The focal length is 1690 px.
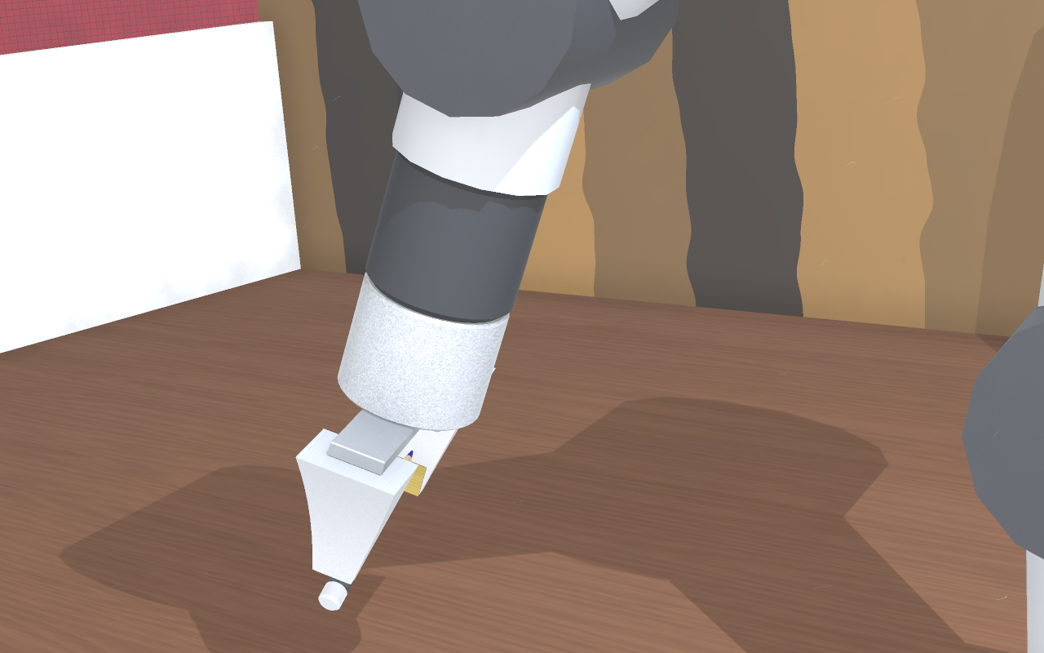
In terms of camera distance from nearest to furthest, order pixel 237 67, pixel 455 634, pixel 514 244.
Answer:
pixel 514 244, pixel 455 634, pixel 237 67

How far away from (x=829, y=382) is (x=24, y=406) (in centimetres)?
61.0

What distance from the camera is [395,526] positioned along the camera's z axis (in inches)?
38.11

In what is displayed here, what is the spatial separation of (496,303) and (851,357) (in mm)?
652

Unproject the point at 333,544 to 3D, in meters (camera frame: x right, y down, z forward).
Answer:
(-0.073, 0.084, 0.651)

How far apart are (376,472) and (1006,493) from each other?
0.227m

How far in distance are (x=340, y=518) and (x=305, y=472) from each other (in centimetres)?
2.7

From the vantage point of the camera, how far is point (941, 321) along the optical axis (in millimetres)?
1297

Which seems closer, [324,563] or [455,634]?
[324,563]

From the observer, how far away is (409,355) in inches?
25.24

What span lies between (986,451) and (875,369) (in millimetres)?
691

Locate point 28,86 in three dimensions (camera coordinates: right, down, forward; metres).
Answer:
(-0.434, -0.210, 1.482)

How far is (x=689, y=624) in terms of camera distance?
80.3cm

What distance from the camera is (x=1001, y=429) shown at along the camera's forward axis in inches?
20.49

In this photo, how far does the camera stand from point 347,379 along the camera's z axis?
66.0 cm

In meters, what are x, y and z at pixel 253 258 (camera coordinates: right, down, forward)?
(-0.271, -0.069, 1.701)

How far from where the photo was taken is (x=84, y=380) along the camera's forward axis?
1362 mm

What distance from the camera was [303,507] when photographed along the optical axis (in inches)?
39.95

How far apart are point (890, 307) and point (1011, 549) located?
1.577 feet

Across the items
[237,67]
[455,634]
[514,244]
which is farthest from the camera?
[237,67]

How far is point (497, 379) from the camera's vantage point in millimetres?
1262

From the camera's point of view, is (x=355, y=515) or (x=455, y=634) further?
(x=455, y=634)
